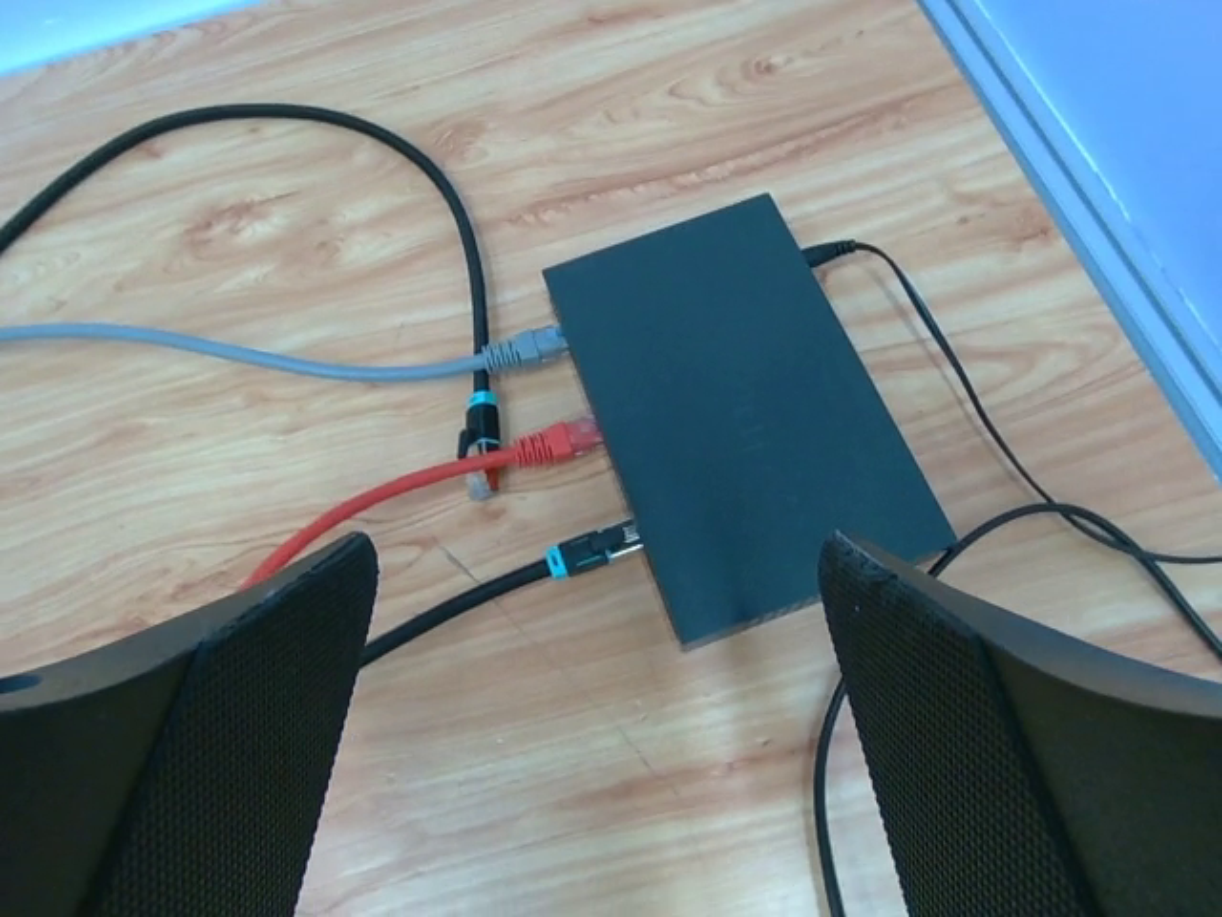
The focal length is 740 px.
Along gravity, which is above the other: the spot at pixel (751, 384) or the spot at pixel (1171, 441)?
The spot at pixel (751, 384)
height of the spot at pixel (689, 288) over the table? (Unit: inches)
1.0 inches
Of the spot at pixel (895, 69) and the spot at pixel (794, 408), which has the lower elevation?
The spot at pixel (895, 69)
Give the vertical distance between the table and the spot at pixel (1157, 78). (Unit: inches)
0.9 inches
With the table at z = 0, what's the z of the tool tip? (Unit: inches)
5.1 inches
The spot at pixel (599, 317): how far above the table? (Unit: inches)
1.0 inches
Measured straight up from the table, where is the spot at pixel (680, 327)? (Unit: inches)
1.0 inches
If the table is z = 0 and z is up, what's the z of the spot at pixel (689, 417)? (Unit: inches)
1.0 inches
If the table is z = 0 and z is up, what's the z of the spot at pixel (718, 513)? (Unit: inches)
1.0 inches
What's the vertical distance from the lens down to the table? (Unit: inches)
10.8 inches
